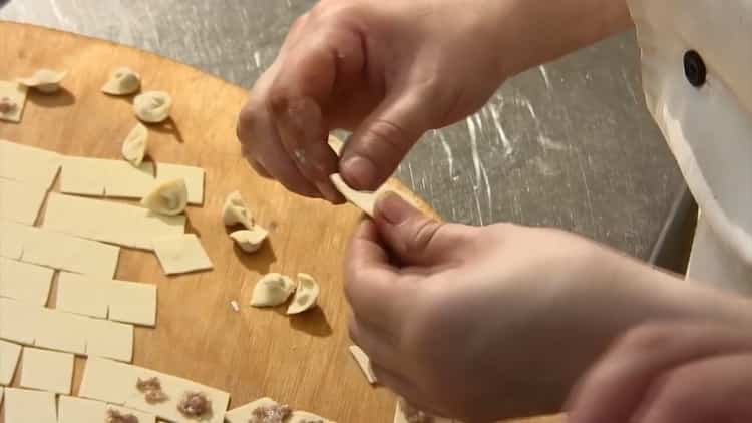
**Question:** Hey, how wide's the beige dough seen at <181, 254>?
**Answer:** 3.3 centimeters

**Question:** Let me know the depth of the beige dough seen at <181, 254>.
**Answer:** 83.1 centimeters

